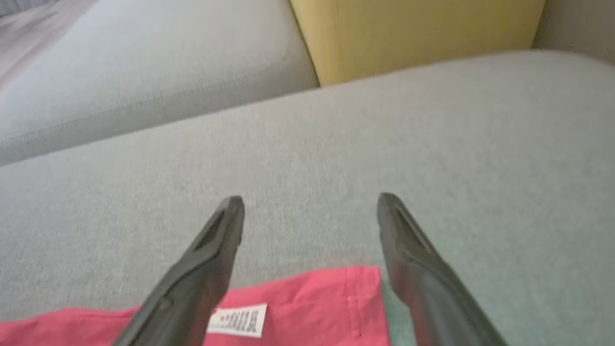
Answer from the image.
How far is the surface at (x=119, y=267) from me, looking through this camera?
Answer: 20.8 centimeters
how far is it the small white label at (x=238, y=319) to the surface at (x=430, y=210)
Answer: 12.9 centimeters
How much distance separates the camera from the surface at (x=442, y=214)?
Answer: 20.2 centimeters
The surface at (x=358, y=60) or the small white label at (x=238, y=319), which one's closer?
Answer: the small white label at (x=238, y=319)
